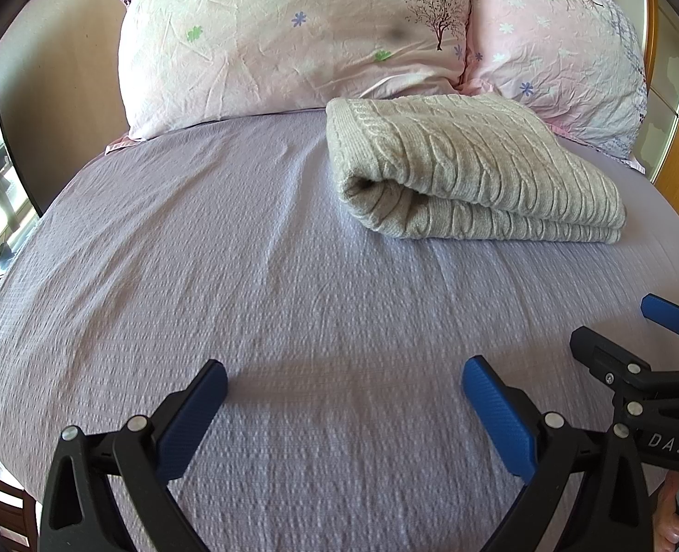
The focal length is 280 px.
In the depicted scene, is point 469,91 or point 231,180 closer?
point 231,180

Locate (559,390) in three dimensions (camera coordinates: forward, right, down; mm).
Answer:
(96, 103, 53)

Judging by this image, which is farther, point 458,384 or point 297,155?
point 297,155

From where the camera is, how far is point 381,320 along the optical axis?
0.127m

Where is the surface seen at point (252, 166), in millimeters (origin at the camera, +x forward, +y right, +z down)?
(224, -75, -94)

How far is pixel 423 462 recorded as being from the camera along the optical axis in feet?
0.280

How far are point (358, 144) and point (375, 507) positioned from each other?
158mm

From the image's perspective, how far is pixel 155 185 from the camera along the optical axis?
8.92 inches

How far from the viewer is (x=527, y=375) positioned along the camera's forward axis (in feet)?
0.340

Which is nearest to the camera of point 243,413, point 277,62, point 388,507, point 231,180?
point 388,507

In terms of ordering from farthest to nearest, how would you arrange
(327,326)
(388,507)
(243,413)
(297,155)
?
(297,155), (327,326), (243,413), (388,507)

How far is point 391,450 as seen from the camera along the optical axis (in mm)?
90

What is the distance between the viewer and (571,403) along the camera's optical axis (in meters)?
0.090

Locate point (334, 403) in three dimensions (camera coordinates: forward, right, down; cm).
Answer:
(10.3, -0.2, 5.0)

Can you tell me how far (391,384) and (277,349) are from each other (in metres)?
0.051

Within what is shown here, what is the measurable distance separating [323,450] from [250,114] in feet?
1.252

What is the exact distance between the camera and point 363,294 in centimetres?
13.6

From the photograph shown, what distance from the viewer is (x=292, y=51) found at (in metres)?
0.262

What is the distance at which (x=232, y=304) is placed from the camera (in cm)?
13.5

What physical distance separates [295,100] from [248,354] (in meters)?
0.326

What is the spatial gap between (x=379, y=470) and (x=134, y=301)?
160mm

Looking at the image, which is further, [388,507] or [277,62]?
[277,62]

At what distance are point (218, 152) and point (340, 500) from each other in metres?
0.294
